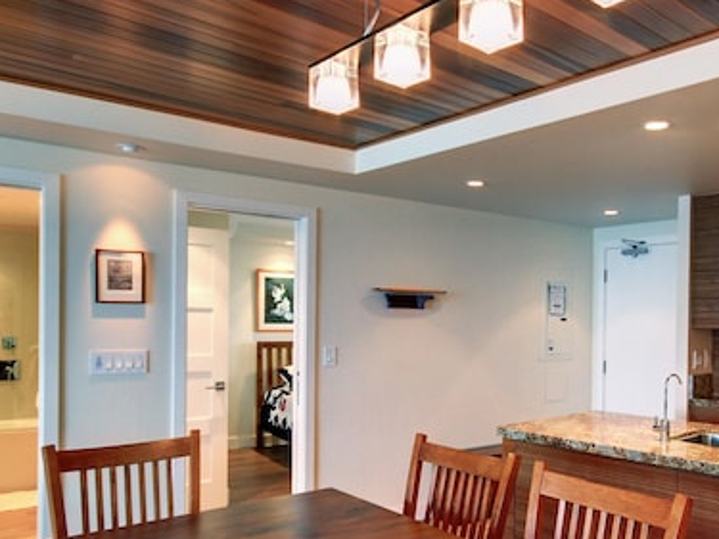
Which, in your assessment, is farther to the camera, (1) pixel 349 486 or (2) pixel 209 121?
(1) pixel 349 486

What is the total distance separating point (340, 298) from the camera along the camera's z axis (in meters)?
4.17

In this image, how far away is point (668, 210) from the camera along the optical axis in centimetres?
443

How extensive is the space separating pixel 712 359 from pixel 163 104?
3.57 m

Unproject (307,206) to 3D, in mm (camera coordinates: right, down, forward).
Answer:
(-297, -379, 4073)

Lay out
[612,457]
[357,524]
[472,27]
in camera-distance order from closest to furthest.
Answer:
[472,27] → [357,524] → [612,457]

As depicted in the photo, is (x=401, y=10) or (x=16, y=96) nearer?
(x=401, y=10)

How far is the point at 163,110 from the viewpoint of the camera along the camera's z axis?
321 centimetres

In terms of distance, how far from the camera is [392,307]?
4367 millimetres

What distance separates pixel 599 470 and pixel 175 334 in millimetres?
2279

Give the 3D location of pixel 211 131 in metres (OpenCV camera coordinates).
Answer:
(-0.70, -0.67, 3.37)

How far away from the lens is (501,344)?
490 centimetres

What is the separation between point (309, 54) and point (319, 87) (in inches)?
27.8

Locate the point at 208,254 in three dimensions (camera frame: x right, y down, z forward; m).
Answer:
(-0.98, -0.09, 4.53)

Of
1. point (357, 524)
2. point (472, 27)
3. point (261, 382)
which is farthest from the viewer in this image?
point (261, 382)

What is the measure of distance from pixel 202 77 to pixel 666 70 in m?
1.79

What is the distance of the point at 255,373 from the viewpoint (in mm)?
6777

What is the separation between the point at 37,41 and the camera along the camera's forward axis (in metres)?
2.50

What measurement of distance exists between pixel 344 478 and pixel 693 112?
2.92m

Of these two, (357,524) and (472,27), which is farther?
(357,524)

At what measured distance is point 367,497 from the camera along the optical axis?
4125 millimetres

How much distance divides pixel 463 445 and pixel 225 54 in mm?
3216

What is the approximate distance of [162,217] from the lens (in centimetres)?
361
